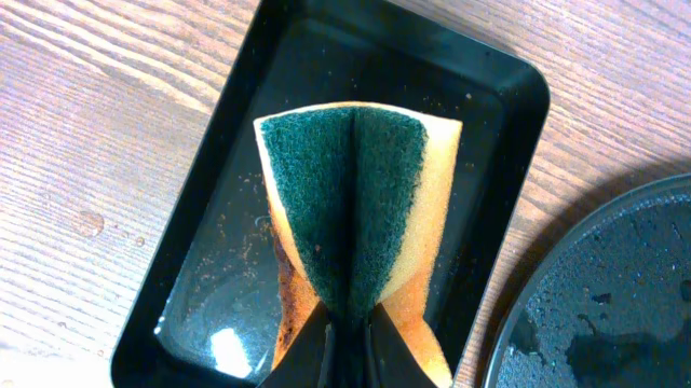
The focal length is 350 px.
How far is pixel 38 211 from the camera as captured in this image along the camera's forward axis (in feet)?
0.74

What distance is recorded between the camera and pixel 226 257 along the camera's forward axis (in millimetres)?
233

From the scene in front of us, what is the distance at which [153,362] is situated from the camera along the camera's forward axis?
22.3 cm

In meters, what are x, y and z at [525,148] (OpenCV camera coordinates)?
(0.114, -0.030, 0.226)

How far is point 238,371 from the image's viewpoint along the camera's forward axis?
23.0 cm

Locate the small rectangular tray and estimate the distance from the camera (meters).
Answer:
(507, 128), 0.250 meters

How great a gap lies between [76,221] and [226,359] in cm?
13.4

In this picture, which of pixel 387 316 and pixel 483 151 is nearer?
pixel 387 316

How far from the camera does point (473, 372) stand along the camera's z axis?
0.25 meters

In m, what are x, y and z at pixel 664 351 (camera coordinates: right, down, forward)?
(0.233, 0.116, 0.256)

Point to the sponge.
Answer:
(356,205)

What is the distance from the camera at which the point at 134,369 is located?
215 mm

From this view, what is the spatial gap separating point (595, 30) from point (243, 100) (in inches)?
10.55

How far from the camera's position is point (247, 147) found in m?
0.24

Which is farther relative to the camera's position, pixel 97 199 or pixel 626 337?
pixel 626 337

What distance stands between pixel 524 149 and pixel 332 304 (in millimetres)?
195

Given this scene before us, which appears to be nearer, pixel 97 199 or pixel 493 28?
pixel 97 199

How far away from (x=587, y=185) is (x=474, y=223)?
0.312 ft

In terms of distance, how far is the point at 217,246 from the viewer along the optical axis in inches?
9.15
